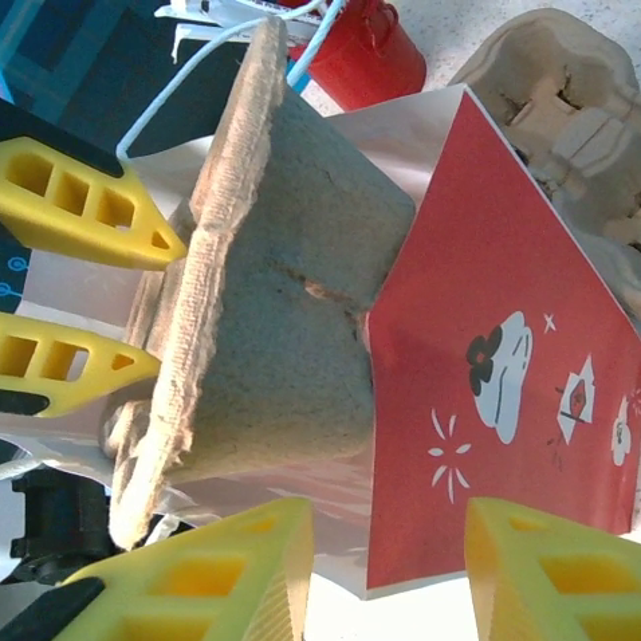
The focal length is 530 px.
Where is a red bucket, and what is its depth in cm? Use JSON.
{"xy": [368, 63], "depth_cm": 44.4}
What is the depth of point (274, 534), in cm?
7.5
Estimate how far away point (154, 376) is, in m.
0.159
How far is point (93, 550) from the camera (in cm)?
40.1
